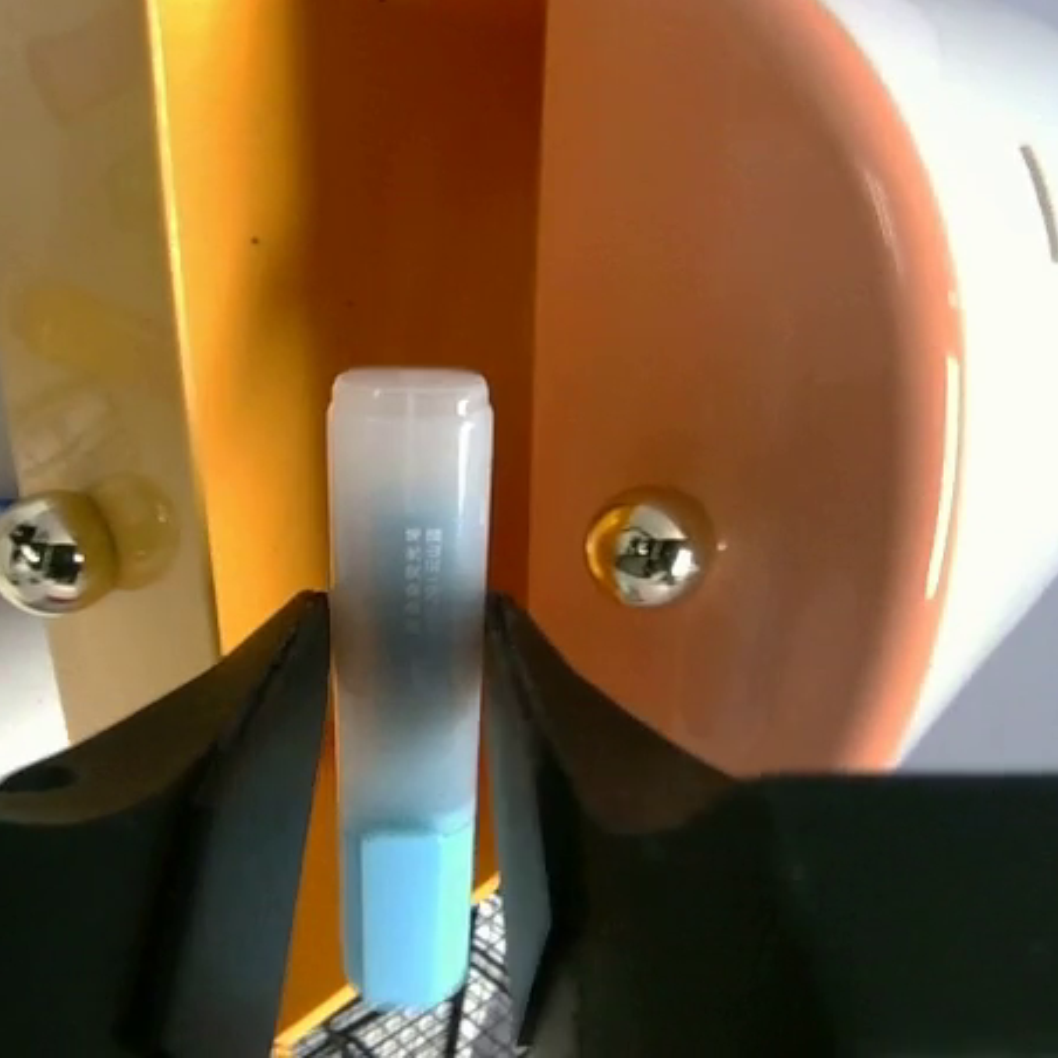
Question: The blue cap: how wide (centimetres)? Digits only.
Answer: 2.1

